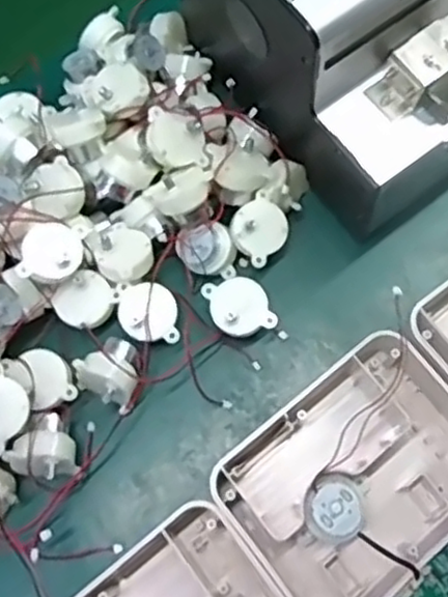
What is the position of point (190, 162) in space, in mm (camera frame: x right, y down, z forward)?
(-19, -79, 407)

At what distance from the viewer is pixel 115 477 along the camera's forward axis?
407 mm

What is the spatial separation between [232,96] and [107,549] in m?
0.271

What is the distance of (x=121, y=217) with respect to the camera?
0.422 meters

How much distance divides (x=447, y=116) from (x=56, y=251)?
0.225 metres

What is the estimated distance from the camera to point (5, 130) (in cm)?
40.5

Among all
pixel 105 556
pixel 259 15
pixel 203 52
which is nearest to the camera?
pixel 259 15

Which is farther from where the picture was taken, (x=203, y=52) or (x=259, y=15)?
(x=203, y=52)

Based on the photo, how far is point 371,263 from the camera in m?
0.425

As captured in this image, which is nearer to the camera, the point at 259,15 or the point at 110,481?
the point at 259,15

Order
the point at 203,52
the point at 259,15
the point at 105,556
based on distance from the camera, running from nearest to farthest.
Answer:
the point at 259,15 → the point at 105,556 → the point at 203,52

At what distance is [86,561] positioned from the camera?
388 mm

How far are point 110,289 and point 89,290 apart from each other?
1.2 centimetres

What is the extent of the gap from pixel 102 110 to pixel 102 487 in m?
0.214

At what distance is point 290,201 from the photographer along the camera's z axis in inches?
16.69

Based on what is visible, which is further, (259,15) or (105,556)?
(105,556)

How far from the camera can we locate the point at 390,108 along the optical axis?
1.200 ft

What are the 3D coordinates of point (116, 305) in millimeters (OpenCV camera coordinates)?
(-60, 3, 404)

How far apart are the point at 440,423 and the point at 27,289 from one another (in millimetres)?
243

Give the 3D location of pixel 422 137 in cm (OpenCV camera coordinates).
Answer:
(10.5, -8.5, 36.3)

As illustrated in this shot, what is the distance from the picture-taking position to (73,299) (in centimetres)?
40.7

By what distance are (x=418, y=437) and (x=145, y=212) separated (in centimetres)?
20.2

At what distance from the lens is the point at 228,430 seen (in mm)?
405
